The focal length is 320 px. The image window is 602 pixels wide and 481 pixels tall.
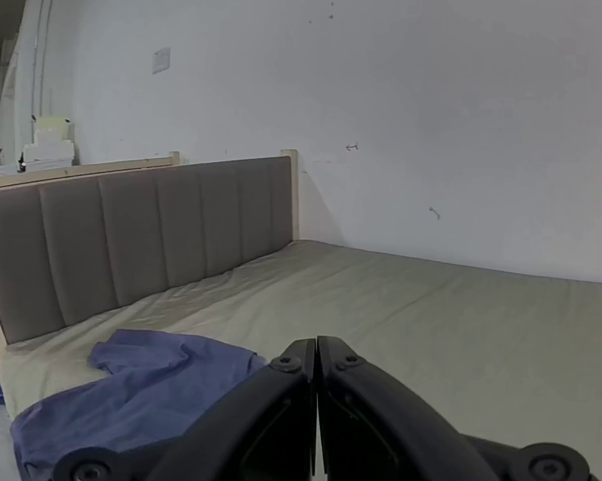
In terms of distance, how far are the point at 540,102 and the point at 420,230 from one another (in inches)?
24.07

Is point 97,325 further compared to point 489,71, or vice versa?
point 489,71

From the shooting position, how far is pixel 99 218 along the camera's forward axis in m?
0.709

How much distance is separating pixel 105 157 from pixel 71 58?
1870 millimetres

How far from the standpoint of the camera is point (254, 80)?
137.8cm

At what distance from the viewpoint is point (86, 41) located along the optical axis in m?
2.626

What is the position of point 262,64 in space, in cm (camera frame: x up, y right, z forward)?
(80.3, -18.7, 132.9)

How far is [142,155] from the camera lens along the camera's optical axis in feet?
7.074

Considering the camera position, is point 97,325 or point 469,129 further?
point 469,129

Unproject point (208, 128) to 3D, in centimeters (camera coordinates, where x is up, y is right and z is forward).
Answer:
(59.6, -50.9, 163.7)

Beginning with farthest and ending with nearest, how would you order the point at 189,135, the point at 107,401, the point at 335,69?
the point at 189,135
the point at 335,69
the point at 107,401

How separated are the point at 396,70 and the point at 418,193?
45.5 cm

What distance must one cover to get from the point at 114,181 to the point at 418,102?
3.199 feet

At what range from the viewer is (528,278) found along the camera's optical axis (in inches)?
33.77

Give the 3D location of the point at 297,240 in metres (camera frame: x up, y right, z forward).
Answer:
(0.001, -0.016, 1.406)

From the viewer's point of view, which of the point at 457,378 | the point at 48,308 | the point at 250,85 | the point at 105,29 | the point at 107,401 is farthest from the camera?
the point at 105,29

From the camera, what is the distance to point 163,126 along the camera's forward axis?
1897 mm

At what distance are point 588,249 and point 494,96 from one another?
593mm

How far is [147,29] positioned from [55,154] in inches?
77.09

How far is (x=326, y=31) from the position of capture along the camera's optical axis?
1.107 meters

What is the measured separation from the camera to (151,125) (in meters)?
1.990

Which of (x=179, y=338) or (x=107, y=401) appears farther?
(x=179, y=338)

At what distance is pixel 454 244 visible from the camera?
41.19 inches
